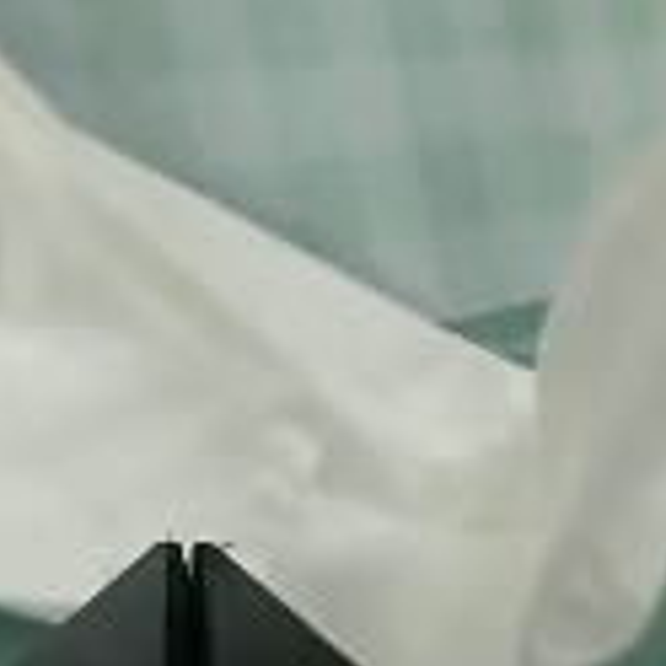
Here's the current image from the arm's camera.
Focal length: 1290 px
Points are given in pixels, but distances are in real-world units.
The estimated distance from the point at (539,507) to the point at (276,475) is 15.2 cm.
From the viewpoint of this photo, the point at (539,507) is 58.3 cm away.
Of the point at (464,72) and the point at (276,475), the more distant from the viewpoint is the point at (464,72).
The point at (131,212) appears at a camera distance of 45.9 cm.
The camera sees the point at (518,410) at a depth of 58.0 cm.
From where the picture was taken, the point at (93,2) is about 45.8 cm away.
